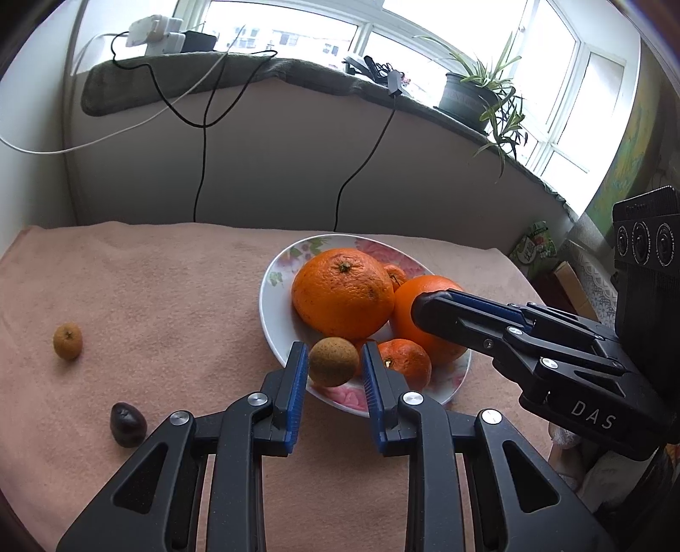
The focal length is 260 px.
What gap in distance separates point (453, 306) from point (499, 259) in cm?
40.9

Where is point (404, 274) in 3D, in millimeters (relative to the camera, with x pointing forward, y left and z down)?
(232, -64, -7)

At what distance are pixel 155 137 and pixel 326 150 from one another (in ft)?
0.858

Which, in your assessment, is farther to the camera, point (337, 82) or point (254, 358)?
point (337, 82)

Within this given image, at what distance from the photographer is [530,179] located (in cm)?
53.1

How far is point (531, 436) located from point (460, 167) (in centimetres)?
49.0

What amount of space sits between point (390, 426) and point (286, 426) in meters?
0.032

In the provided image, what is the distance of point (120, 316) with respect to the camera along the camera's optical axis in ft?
0.494

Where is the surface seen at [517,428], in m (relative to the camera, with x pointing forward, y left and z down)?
(0.172, -0.173, 0.139)

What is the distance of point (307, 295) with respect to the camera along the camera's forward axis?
170mm

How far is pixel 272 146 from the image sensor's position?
0.335 metres

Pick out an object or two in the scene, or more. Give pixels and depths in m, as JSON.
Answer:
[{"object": "small brown fruit", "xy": [332, 361], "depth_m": 0.118}, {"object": "towel", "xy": [169, 297], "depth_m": 0.179}, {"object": "plate", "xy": [272, 306], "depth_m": 0.175}]

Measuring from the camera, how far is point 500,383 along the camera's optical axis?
21.2 cm

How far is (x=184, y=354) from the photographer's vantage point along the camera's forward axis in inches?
6.05

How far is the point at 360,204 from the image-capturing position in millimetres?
455

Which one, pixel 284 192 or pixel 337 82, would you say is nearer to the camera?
pixel 337 82

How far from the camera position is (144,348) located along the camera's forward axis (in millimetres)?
144

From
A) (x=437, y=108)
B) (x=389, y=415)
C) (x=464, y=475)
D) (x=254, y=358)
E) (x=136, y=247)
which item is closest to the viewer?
(x=389, y=415)
